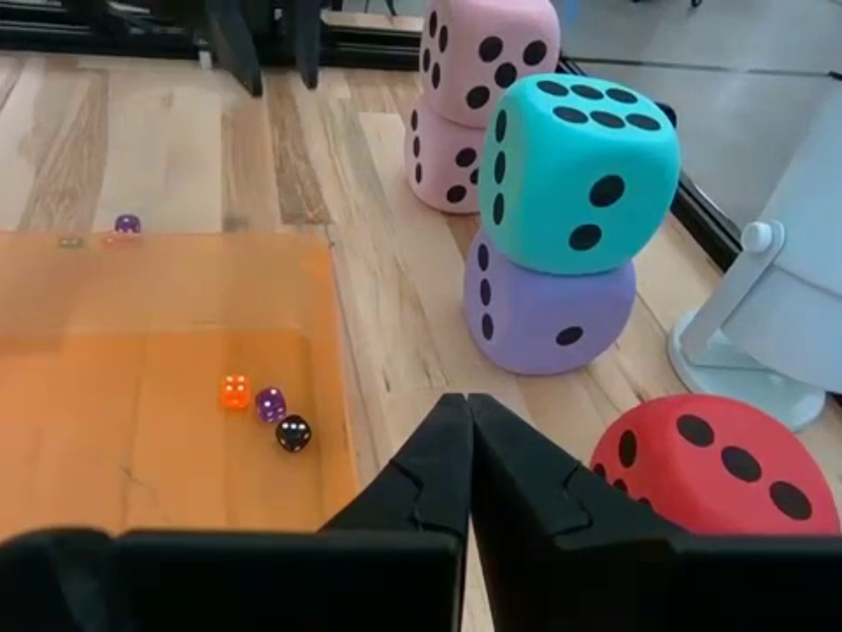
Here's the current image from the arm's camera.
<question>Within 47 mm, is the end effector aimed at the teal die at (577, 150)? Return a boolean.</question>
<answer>False</answer>
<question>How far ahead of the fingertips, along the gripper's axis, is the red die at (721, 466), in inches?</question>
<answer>About 4.2 in.</answer>
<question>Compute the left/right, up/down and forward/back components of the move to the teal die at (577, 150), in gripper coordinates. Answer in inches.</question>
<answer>Right by 2.5 in / up by 1.4 in / forward by 6.8 in.</answer>
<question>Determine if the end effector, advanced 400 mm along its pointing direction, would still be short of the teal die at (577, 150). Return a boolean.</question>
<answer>False</answer>
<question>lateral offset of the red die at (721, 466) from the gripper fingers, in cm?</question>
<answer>Right by 11.9 cm.</answer>
